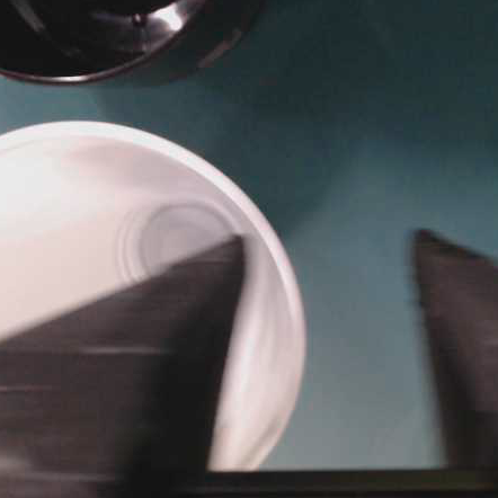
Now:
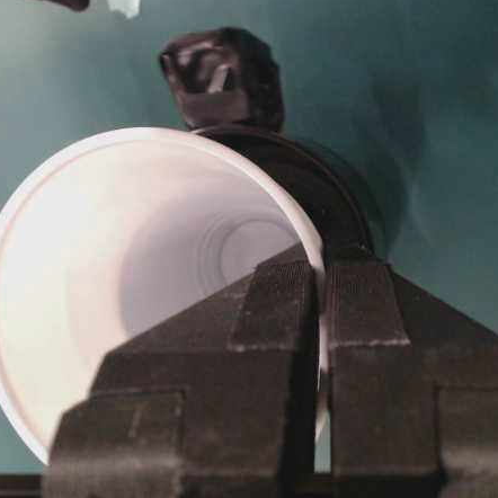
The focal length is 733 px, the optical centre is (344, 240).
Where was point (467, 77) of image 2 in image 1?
out of view
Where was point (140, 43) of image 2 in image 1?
out of view
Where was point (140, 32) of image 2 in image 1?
out of view
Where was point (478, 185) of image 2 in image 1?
out of view
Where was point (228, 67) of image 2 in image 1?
out of view
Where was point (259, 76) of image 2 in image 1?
out of view
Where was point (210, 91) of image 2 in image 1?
out of view
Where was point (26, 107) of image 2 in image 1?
out of view
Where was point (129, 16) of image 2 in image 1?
out of view
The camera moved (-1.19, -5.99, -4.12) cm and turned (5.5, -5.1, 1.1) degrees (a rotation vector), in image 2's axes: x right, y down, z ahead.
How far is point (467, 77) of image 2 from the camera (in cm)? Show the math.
Same point in image 1: out of view, so can't triangulate
Depth ≈ 23.7 cm
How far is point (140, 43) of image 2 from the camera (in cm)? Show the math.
Same point in image 1: out of view, so can't triangulate
Depth ≈ 24.8 cm
